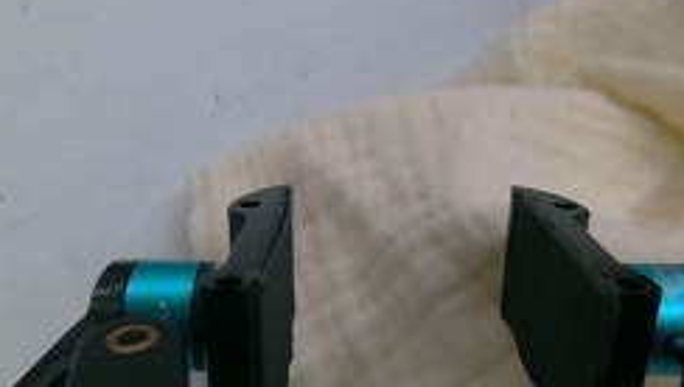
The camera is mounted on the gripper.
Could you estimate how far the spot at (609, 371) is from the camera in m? 0.072 m
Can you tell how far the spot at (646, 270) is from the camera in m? 0.082 m
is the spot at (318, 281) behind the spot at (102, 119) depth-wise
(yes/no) no
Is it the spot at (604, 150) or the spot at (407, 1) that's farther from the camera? the spot at (407, 1)
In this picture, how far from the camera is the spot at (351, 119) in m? 0.165 m
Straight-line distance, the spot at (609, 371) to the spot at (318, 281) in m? 0.078 m
